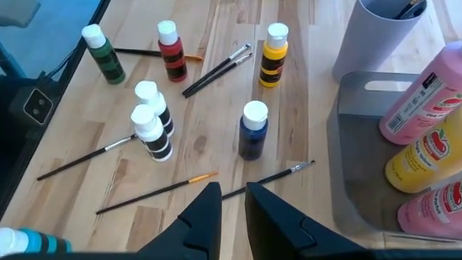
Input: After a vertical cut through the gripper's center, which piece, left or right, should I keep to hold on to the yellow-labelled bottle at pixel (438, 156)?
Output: right
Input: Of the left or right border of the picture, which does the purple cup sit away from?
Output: left
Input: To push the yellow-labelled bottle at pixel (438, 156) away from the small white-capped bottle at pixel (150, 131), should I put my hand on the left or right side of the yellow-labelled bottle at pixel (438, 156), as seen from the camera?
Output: left
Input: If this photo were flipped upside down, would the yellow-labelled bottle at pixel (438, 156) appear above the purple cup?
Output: yes
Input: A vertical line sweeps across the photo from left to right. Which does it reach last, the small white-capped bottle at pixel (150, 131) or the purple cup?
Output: the purple cup
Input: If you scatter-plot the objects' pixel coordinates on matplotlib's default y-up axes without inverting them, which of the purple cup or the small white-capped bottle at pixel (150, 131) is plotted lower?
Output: the purple cup
